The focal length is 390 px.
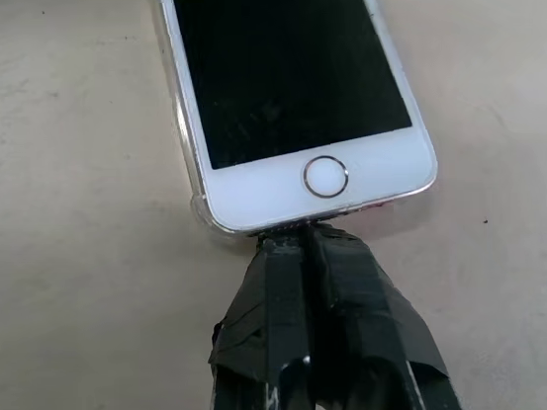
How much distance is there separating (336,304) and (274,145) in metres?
0.046

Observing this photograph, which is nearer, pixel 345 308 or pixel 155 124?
pixel 345 308

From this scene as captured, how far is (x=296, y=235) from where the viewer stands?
87mm

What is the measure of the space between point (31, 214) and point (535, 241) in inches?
5.54

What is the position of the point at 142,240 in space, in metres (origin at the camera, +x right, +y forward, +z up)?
(-0.034, 0.099, -0.009)

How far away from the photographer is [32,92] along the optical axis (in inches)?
4.20

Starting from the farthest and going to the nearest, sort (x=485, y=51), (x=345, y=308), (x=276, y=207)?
1. (x=485, y=51)
2. (x=276, y=207)
3. (x=345, y=308)

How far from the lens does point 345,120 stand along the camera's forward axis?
10.4 cm

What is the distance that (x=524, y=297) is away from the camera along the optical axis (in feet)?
0.361

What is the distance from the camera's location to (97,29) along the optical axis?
0.113m

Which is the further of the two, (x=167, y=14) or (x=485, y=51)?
(x=485, y=51)

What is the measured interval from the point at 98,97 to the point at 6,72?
1.09 inches

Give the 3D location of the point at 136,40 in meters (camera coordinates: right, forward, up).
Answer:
(-0.040, 0.113, 0.048)

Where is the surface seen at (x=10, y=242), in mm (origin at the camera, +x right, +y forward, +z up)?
(-67, 96, -10)

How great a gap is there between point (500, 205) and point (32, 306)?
0.131 metres

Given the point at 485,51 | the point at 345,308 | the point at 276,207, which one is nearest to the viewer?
the point at 345,308

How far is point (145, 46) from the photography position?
0.369ft

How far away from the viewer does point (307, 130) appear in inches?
3.93

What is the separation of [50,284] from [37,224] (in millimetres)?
16

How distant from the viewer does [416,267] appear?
4.29 inches

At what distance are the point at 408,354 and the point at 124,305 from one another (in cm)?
6.7

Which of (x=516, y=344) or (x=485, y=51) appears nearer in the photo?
(x=516, y=344)

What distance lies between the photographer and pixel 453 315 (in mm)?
106
